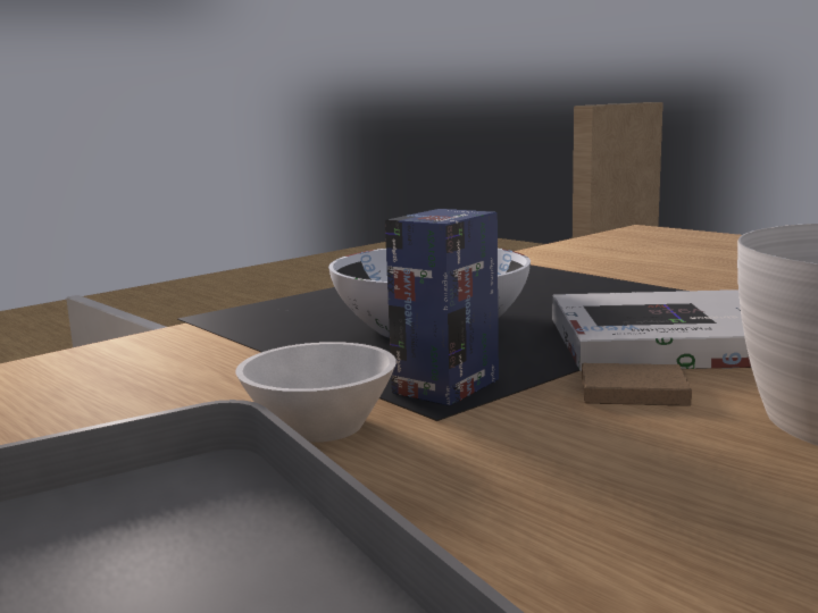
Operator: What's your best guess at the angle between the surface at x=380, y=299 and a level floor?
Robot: roughly 69°
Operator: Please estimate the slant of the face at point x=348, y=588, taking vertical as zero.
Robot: roughly 90°
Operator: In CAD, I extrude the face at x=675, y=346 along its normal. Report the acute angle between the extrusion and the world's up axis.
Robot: roughly 90°
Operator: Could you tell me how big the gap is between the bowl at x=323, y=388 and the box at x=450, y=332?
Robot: roughly 0.016 m
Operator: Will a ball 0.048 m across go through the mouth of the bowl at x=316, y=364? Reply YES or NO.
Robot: YES
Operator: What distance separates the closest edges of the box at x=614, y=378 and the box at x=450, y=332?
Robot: roughly 0.050 m
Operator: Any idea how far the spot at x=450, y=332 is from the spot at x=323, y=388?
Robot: roughly 0.089 m
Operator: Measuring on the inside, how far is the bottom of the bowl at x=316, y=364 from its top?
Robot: roughly 0.032 m
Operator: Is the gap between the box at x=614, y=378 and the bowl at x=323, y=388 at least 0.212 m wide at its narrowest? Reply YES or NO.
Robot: NO
